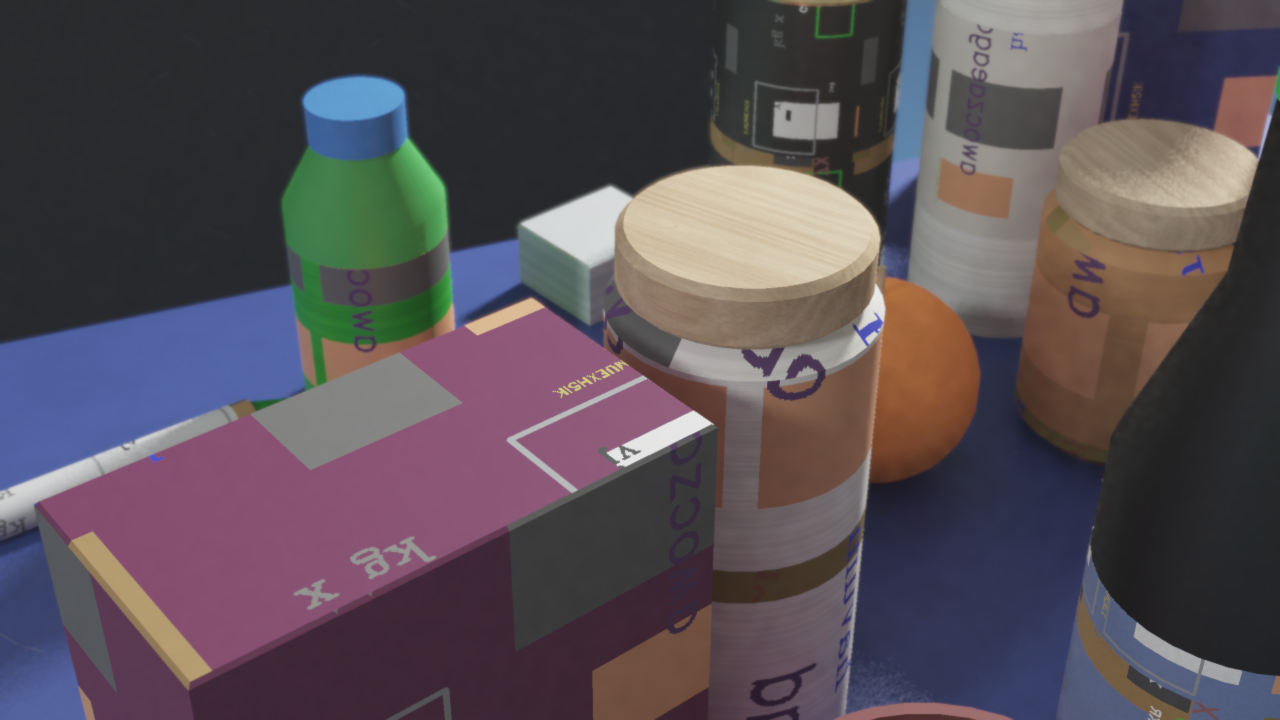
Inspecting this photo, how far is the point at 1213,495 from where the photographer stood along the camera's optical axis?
0.984ft

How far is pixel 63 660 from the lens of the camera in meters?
0.475

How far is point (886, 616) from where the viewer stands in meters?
0.491

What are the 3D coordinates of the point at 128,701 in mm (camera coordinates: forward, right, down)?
(297, -88, 59)

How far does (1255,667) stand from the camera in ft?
1.015

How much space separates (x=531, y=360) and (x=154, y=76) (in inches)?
26.75

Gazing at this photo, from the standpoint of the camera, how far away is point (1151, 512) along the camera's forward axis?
12.18 inches

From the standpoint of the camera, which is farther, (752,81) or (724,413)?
(752,81)

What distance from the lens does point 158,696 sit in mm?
279

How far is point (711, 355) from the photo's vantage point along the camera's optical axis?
1.183 feet

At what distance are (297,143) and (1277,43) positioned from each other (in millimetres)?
572

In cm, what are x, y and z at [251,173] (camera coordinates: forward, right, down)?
(100.3, -22.6, -10.9)

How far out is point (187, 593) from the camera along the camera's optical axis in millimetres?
280

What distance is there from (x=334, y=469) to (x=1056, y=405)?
0.299 metres

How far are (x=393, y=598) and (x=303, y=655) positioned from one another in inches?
0.68

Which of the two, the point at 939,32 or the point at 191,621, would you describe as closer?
the point at 191,621

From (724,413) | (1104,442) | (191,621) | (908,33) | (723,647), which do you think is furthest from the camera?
(908,33)
